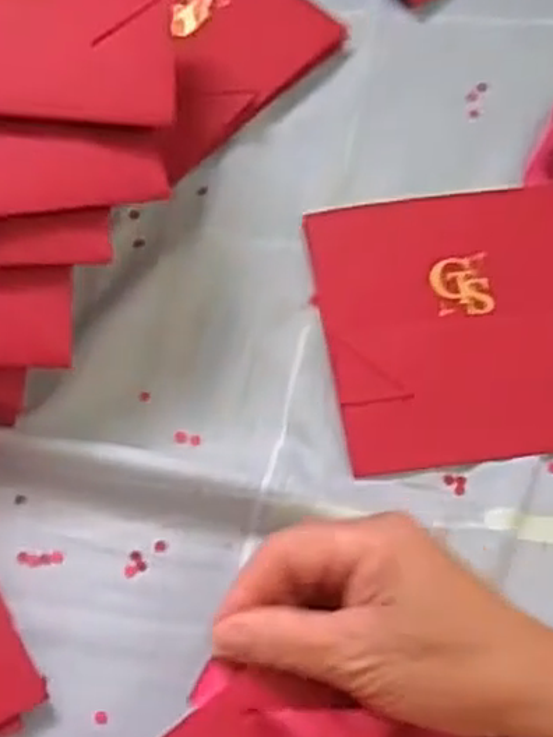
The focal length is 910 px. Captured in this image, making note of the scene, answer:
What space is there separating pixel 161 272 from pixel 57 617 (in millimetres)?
176

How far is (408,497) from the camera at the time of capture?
0.412m

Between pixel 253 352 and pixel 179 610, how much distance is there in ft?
0.431

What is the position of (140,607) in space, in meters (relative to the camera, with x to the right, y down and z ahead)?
(-0.058, 0.102, 0.377)

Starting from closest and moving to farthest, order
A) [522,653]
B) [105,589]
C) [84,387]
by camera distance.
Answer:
[522,653]
[105,589]
[84,387]

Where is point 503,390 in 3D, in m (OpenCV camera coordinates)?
(0.106, 0.012, 0.442)

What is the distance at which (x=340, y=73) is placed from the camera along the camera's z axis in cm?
52.9

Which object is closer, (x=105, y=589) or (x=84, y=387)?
(x=105, y=589)

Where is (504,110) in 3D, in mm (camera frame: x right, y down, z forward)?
(121, -134, 527)

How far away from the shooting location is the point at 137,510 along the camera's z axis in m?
0.400

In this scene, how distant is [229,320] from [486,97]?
0.655 ft

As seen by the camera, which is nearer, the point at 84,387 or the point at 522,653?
the point at 522,653

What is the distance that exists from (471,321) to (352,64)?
0.170 meters

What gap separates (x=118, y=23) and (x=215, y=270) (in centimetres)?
11.4

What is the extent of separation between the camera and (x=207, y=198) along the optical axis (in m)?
0.480

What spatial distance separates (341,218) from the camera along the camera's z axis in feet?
1.569

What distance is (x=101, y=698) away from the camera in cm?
35.8

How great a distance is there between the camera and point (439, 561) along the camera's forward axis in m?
0.315

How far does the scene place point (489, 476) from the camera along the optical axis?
423mm

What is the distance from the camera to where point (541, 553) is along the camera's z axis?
1.360 ft

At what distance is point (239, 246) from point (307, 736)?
25.0 cm

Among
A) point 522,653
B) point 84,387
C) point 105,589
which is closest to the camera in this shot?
point 522,653
